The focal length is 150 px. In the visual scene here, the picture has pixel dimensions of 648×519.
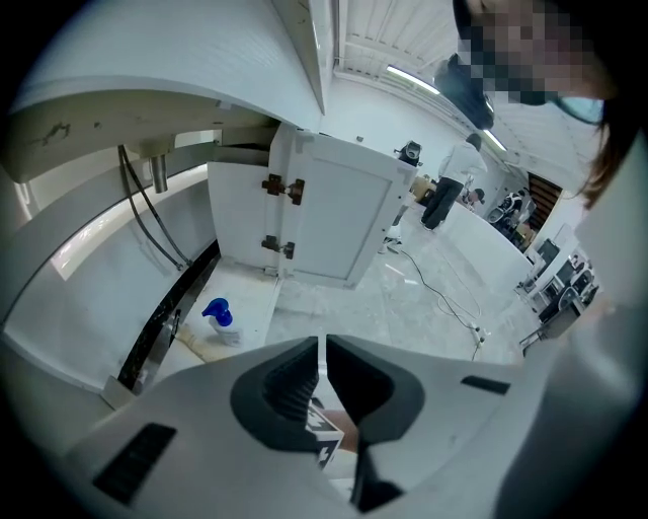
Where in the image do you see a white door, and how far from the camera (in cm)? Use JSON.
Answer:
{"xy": [334, 223], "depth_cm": 39.3}

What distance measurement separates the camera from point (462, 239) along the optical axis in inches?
72.19

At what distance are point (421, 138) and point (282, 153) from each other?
489.9 centimetres

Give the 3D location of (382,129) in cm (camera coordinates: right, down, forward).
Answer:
(154.1, -336.1, 308.3)

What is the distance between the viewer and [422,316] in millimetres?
797

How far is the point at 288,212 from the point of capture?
37.4 centimetres

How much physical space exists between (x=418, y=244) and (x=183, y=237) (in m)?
1.942

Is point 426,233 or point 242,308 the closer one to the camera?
point 242,308

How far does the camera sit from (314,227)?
402mm

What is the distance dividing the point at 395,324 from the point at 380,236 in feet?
1.824

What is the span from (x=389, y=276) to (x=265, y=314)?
34.04 inches

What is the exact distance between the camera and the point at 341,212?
0.372 metres

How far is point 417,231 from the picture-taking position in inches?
72.41

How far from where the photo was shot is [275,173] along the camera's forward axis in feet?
1.071

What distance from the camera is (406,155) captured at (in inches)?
104.29

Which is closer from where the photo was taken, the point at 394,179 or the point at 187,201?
the point at 394,179

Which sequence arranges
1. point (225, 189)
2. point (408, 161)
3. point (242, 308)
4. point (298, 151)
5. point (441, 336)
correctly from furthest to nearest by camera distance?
1. point (408, 161)
2. point (441, 336)
3. point (242, 308)
4. point (225, 189)
5. point (298, 151)

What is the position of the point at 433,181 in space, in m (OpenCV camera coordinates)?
(3.060, -2.137, 3.390)
